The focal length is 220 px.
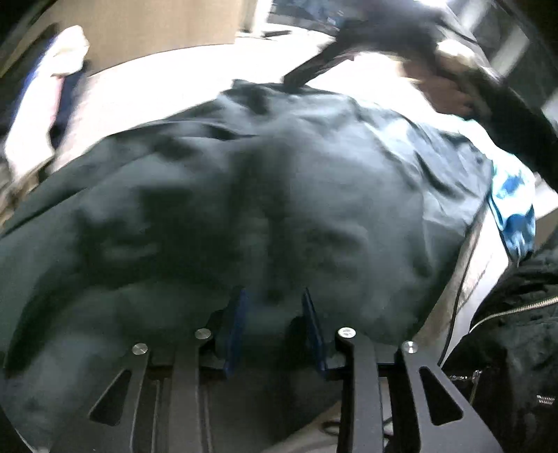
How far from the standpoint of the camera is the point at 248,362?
0.353 feet

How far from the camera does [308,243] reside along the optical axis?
0.133 meters

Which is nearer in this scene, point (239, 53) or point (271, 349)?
point (271, 349)

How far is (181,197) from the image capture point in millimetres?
125

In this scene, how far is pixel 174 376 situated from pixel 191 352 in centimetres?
1.2

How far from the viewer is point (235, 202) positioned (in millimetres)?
133

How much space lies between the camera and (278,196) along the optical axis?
14.0cm

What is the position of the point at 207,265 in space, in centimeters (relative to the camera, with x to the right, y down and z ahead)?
(-4.0, 1.9, 12.0)

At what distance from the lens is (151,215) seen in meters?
0.120

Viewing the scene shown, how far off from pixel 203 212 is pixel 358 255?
10.5 centimetres

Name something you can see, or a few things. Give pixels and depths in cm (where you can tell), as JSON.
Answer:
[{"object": "dark green garment", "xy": [279, 194], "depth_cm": 14.0}, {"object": "blue-and-white cloth", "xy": [512, 208]}]

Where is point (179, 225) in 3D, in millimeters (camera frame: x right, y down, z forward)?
(-59, -5, 122)

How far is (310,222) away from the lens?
5.39 inches

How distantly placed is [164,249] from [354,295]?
12.4 cm

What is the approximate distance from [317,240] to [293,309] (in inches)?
1.77

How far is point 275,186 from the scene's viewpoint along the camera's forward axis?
14.2 cm

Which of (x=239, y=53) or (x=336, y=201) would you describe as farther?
(x=239, y=53)

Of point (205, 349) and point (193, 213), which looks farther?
point (193, 213)
